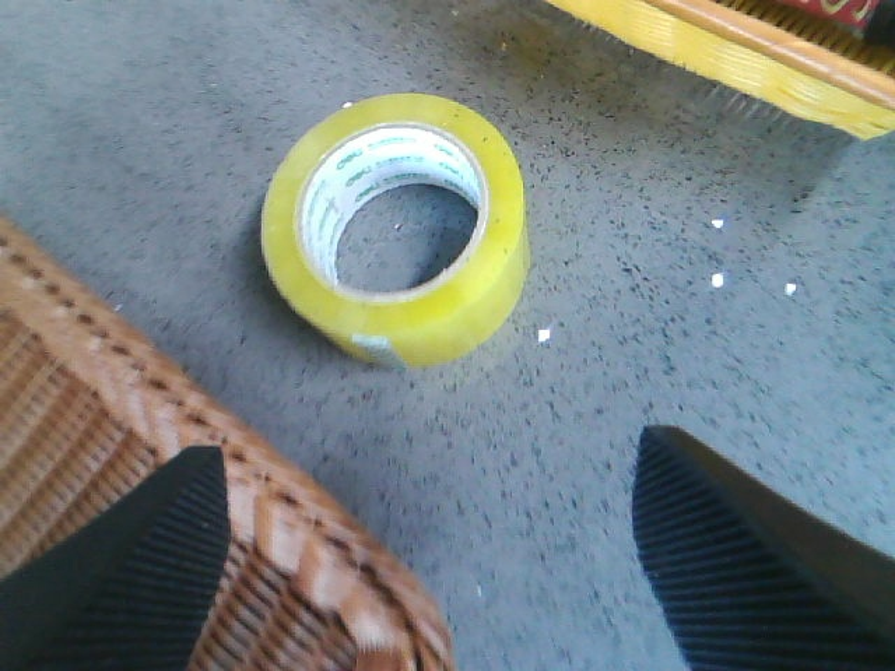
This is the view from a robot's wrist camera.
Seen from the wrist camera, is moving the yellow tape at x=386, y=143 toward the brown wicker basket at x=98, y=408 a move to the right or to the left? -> Left
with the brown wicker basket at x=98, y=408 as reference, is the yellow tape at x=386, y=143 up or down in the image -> Up
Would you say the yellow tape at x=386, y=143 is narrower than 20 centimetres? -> Yes
